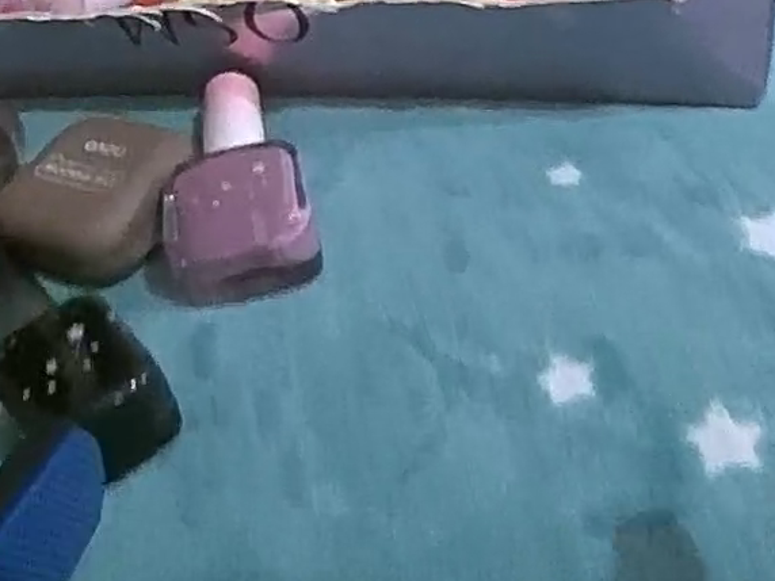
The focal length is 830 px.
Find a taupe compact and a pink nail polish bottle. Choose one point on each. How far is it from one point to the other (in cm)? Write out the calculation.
Taupe compact: at (81, 209), depth: about 19.1 cm
Pink nail polish bottle: at (239, 233), depth: about 18.1 cm
Offset in the image plane: about 4.4 cm
Depth offset = 19.1 - 18.1 = 1.0 cm
Straight-line distance = sqrt(offset in the image plane^2 + depth offset^2) = sqrt(4.4^2 + 1.0^2) = 4.5 cm
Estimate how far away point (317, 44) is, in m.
0.226
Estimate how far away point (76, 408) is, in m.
0.141
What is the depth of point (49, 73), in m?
0.251
